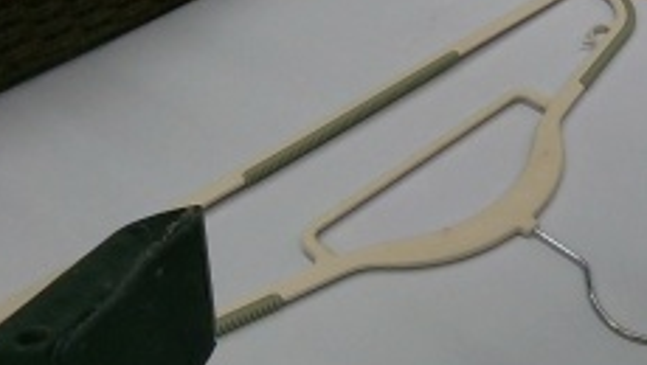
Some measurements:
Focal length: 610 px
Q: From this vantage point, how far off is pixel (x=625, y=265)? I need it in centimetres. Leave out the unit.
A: 23.5
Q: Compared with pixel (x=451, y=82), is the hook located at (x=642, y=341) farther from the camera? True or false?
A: false
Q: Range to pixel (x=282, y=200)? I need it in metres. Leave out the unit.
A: 0.305
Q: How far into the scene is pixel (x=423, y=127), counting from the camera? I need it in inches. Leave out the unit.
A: 12.9
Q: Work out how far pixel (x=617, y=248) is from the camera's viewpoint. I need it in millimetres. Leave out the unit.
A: 243
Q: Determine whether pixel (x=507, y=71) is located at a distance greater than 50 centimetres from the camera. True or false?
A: false
